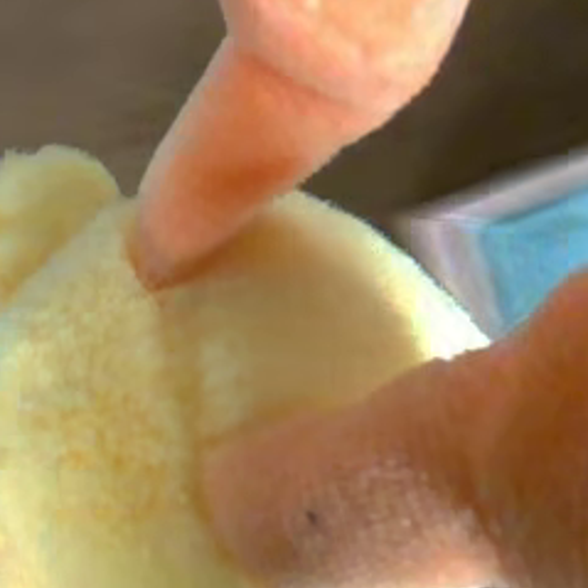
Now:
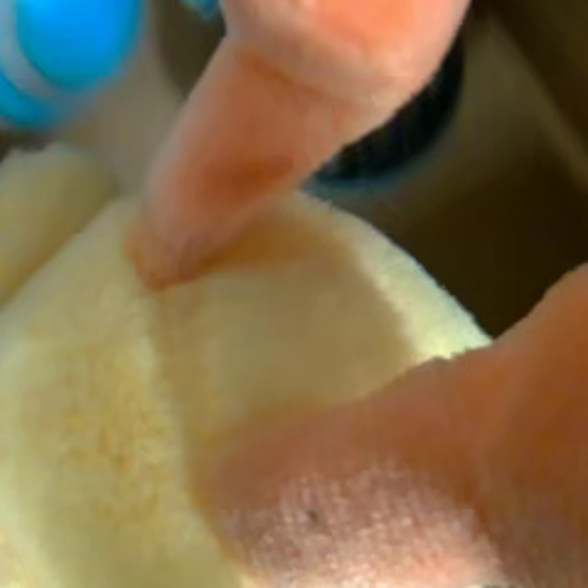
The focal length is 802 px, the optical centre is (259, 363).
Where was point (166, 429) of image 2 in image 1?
moved
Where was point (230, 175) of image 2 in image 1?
moved
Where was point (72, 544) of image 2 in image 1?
moved
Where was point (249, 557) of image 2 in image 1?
moved
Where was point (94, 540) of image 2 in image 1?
moved
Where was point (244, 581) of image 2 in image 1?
moved
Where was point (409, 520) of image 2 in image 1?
moved
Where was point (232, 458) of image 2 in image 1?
moved
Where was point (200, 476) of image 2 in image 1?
moved
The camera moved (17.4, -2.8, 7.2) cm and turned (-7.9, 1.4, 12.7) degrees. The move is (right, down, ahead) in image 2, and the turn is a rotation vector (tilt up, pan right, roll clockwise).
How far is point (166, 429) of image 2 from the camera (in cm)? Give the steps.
Same point in image 1: it moved, so can't triangulate
Depth ≈ 8.5 cm
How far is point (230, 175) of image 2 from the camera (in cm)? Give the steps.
Same point in image 1: it moved, so can't triangulate
Depth ≈ 8.3 cm
